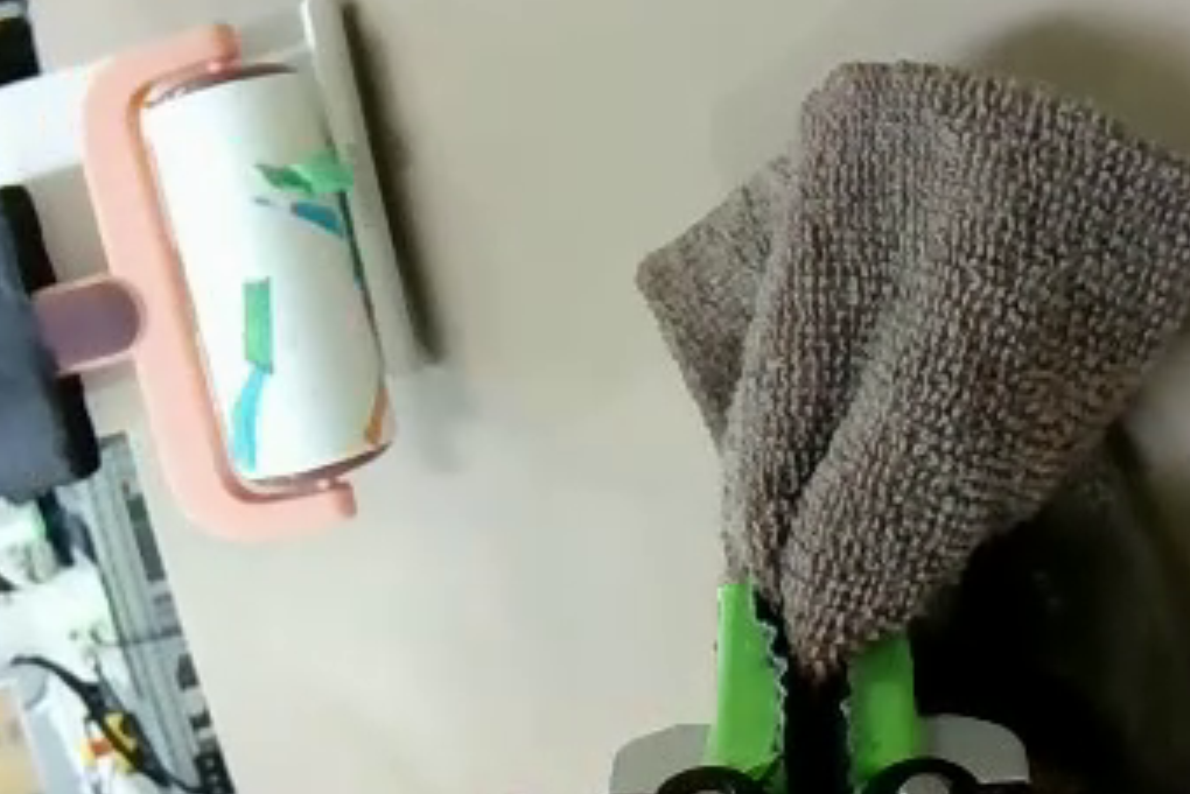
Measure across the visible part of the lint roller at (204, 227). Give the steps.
True size ≈ 13.0 cm
Opposite edges: (164, 44), (271, 532)
Apparent size = √((271 − 164)² + (532 − 44)²) = 500 px
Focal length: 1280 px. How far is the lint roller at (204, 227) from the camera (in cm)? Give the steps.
Depth = focal length × true size ÷ apparent size = 1280 × 13.0 ÷ 500 = 33.3 cm
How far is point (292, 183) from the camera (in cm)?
30.8
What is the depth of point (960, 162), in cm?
12.4
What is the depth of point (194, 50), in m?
0.316
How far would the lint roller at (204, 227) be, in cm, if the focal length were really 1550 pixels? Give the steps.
Depth = focal length × true size ÷ apparent size = 1550 × 13.0 ÷ 500 = 40.3 cm
